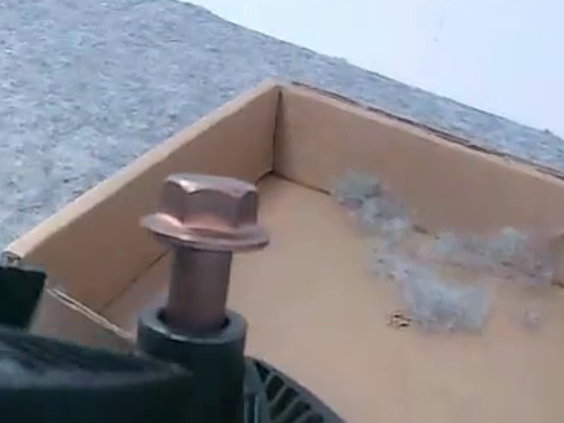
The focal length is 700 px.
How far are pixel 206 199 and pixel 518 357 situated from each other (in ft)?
0.57

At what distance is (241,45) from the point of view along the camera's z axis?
44.4 centimetres

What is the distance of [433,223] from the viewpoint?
11.28 inches

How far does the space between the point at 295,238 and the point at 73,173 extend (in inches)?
3.90

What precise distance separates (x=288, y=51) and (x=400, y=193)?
192 mm

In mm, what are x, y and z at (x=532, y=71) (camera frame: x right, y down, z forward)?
(139, -78, 410)

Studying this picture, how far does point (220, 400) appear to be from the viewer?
119 millimetres

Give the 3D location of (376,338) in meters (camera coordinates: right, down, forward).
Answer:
(0.032, 0.044, 0.244)

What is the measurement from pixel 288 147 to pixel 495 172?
0.08 metres

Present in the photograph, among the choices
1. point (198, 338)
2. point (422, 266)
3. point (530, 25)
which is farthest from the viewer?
point (530, 25)

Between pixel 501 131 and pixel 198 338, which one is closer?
pixel 198 338

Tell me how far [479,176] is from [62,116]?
0.630 ft

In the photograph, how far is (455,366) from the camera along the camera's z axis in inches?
9.45

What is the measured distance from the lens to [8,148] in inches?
11.84

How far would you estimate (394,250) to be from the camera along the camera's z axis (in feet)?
0.92

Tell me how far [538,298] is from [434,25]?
0.670ft

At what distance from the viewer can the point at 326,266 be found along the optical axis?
270mm

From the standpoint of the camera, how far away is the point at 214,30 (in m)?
0.46

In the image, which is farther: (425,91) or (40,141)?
(425,91)

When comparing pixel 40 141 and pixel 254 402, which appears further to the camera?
pixel 40 141

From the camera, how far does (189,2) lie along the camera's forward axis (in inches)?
19.10

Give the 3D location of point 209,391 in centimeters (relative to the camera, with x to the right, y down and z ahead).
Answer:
(-1.2, 3.0, 11.7)

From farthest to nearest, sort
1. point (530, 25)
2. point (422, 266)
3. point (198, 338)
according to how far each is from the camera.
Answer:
point (530, 25), point (422, 266), point (198, 338)
